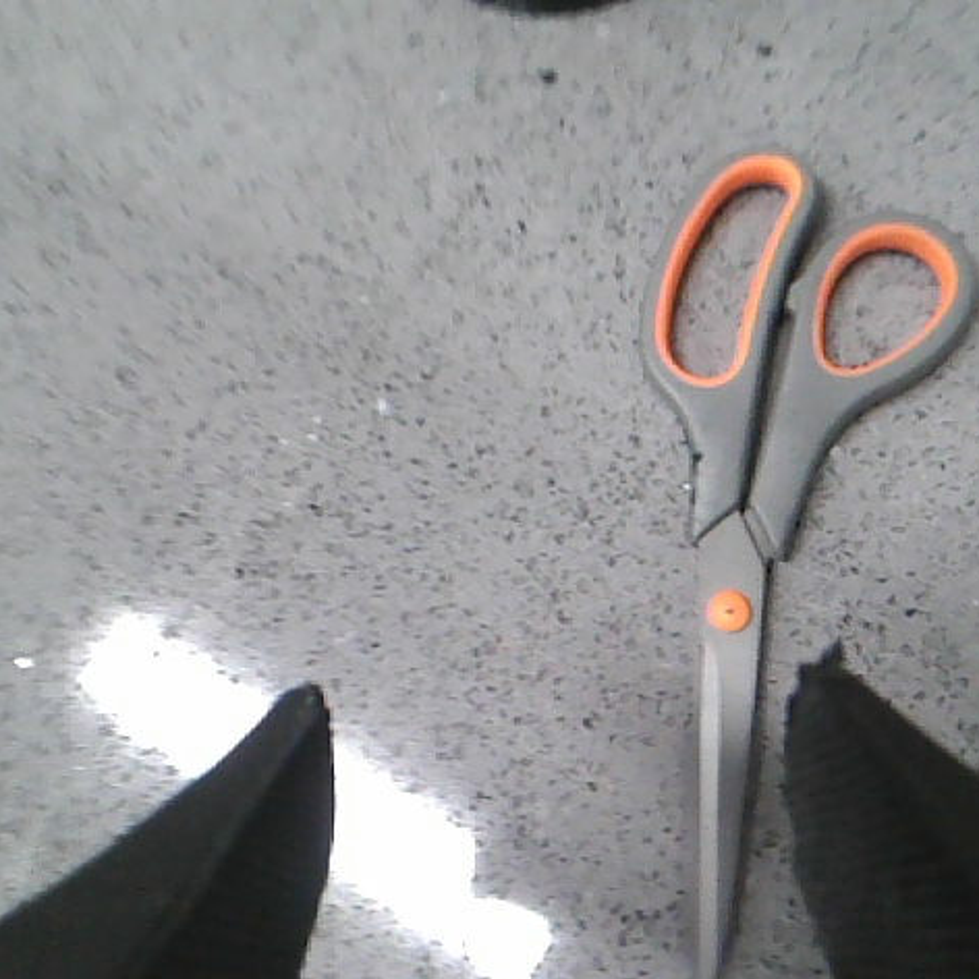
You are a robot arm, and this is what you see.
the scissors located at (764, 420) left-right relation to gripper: right
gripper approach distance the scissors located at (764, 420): 138 millimeters
